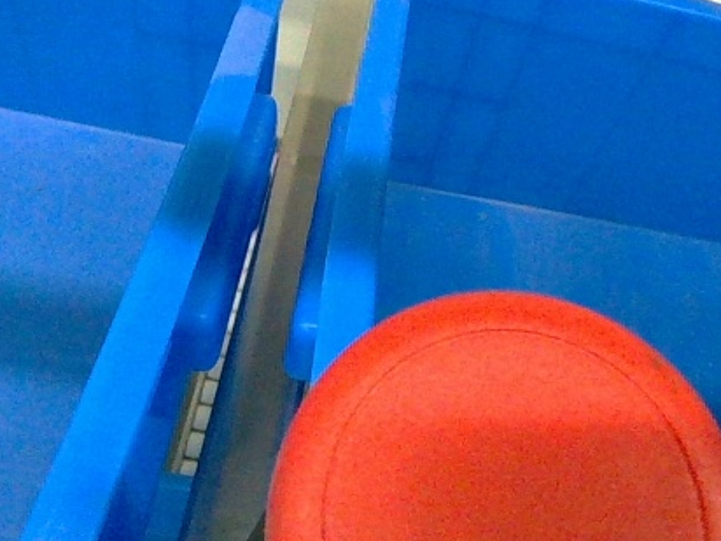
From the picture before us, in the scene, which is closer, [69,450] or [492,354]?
[492,354]

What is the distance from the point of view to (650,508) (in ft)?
0.192

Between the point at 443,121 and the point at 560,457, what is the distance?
349 millimetres

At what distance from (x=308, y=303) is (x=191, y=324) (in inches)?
1.33

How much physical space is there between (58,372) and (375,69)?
8.23 inches

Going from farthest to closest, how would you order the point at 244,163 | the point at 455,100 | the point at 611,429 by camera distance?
1. the point at 455,100
2. the point at 244,163
3. the point at 611,429

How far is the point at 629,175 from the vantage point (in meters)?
0.409

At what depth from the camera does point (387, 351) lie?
0.211ft

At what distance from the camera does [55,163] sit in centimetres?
40.7

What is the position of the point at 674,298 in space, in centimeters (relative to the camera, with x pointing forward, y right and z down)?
(42.3, 19.3, 1.7)

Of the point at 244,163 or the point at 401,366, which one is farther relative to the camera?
the point at 244,163

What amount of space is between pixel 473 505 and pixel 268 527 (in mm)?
19

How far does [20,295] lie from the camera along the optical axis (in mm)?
363

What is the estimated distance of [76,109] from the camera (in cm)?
41.5

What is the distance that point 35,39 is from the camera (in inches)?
14.78

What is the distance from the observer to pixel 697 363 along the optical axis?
1.309 feet

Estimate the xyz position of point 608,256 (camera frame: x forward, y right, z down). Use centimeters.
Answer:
(43.0, 15.4, -0.9)
